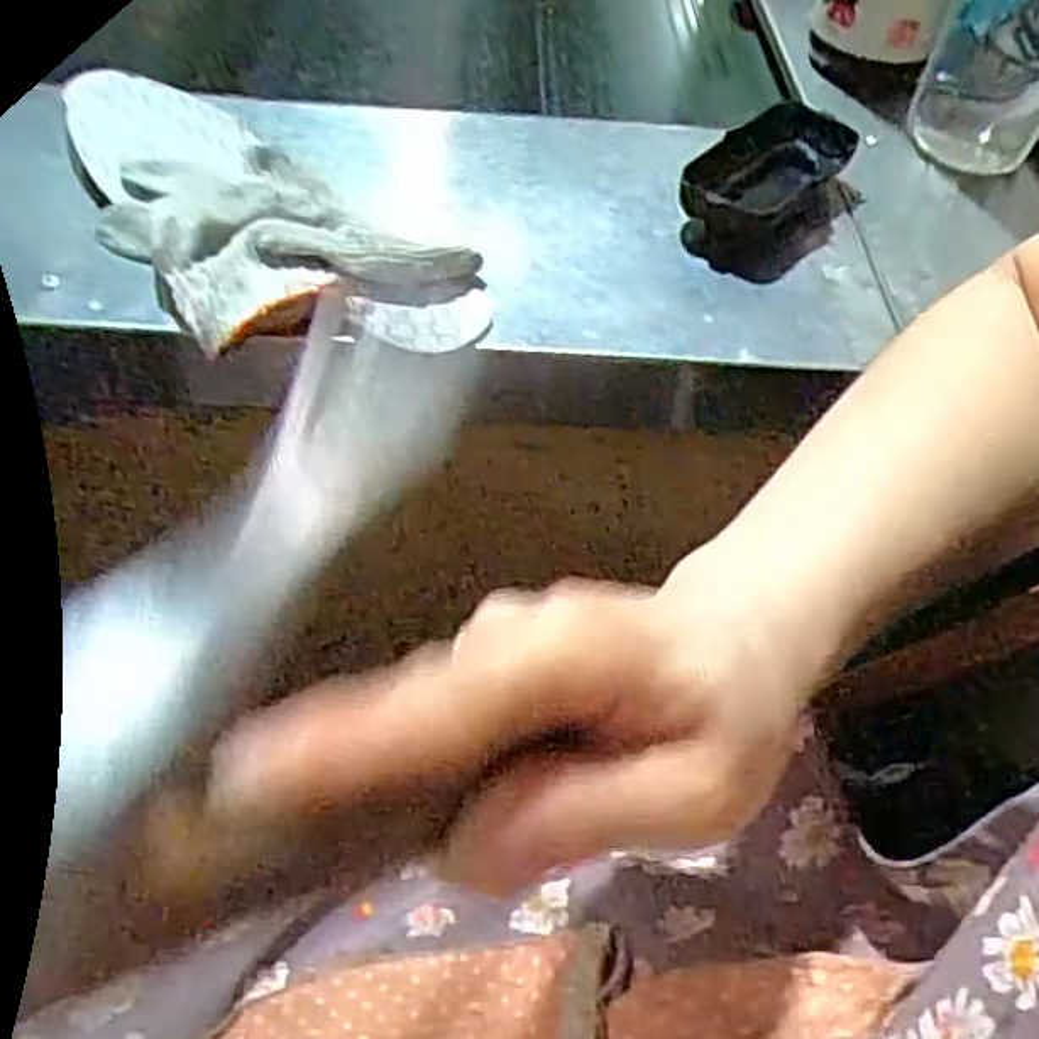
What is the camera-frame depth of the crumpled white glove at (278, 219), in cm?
45.9
